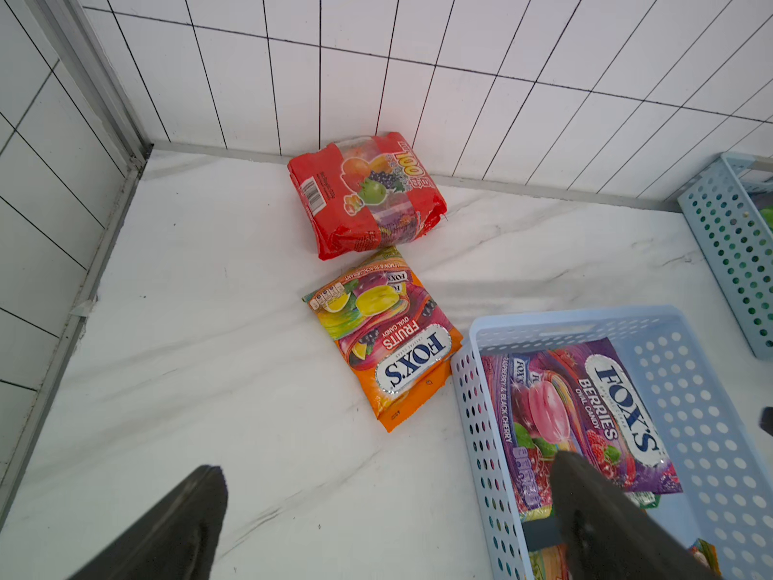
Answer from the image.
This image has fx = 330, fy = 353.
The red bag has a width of 15.3 cm.
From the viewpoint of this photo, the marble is 32.4 cm away.
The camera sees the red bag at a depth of 37.7 cm.
